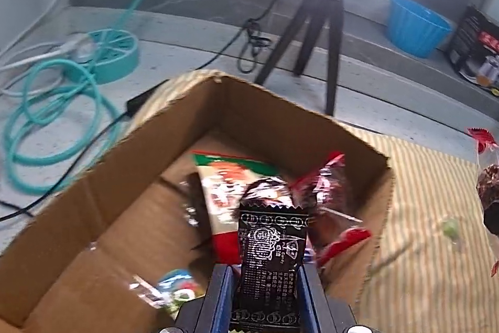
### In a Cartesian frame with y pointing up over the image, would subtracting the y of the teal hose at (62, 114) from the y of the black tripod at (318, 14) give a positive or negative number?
positive

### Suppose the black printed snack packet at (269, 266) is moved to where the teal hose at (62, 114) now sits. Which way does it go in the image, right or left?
left

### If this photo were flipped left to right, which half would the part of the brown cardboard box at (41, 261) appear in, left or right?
right

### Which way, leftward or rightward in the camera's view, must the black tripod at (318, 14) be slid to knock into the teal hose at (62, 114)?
leftward

